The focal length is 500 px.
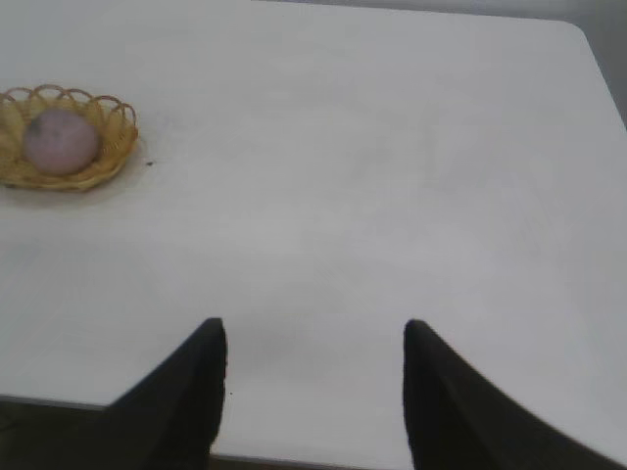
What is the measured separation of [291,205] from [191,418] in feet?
1.122

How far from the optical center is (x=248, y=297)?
0.373 metres

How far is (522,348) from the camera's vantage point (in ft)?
1.160

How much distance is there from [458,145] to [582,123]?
135 mm

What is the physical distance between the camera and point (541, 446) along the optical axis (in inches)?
2.84

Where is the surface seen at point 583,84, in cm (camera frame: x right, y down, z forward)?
(28.7, -15.0, 54.6)

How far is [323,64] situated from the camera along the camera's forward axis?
557mm

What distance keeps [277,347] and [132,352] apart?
98 mm

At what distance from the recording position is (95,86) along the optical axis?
0.520 m

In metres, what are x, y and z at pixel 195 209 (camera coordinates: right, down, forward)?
(-0.102, -0.013, 0.424)

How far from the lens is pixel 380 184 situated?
447 millimetres

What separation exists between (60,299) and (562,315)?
1.202 ft

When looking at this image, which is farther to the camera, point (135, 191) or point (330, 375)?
point (135, 191)

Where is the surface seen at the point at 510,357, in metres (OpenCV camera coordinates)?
(0.134, 0.092, 0.349)

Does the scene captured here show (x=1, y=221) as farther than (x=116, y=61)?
No

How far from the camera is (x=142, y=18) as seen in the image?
1.969 ft

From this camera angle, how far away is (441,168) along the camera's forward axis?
461 mm

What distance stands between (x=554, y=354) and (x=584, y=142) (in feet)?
0.777

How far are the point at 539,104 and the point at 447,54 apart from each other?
0.119 meters

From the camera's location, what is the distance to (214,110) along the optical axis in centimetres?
50.5
